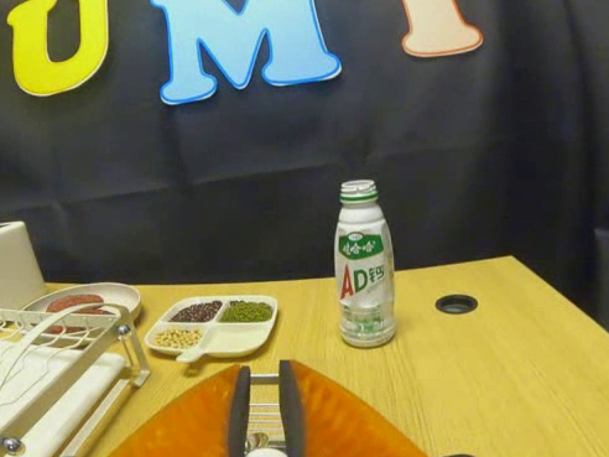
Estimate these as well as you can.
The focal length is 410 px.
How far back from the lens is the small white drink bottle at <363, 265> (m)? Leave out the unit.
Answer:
0.399
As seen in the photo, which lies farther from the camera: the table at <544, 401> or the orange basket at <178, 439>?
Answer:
table
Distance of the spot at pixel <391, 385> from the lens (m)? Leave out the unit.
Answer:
0.351
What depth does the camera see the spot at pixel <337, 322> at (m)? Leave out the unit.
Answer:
0.503
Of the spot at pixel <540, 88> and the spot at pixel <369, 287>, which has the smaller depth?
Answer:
spot at pixel <369, 287>
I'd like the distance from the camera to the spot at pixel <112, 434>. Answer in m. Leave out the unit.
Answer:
0.289
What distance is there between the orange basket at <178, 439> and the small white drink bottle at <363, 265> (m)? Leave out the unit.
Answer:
0.322
